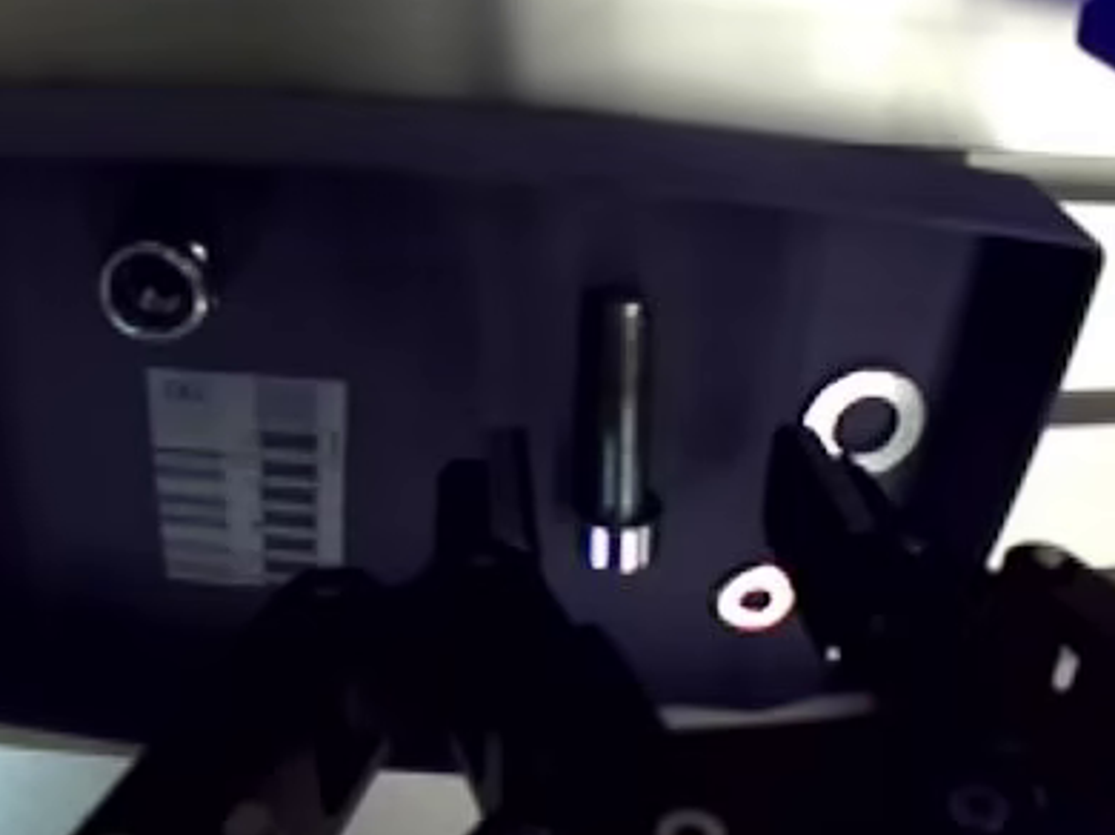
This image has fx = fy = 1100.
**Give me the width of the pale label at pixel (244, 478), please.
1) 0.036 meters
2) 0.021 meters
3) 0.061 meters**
1

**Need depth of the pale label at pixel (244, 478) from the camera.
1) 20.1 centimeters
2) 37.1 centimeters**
1

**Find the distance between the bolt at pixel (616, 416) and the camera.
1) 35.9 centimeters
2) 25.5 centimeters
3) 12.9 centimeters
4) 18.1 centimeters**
4

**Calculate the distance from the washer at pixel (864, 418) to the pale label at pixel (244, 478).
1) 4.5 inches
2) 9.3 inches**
1

